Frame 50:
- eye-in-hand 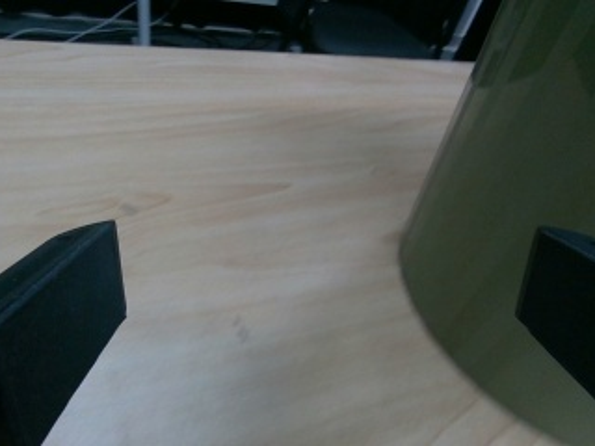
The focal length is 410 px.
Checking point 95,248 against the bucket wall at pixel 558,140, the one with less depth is point 95,248.
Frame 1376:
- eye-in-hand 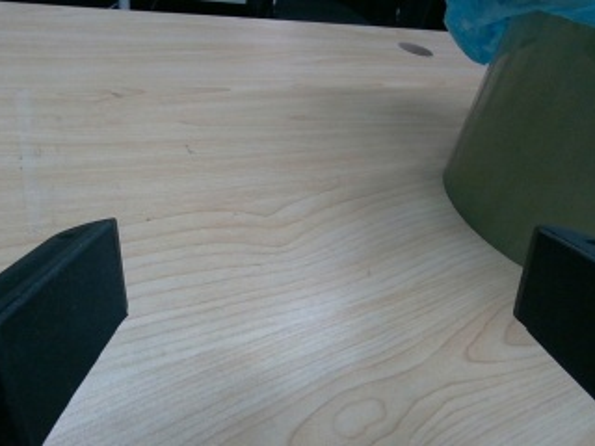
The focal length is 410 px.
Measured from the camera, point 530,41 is 0.221 m away.
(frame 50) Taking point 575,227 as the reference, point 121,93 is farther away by 0.159 m.
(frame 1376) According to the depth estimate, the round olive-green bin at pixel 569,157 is 0.215 m from the camera.
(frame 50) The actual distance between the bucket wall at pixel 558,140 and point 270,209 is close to 0.144 m.
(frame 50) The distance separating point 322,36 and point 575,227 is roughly 0.959 m.
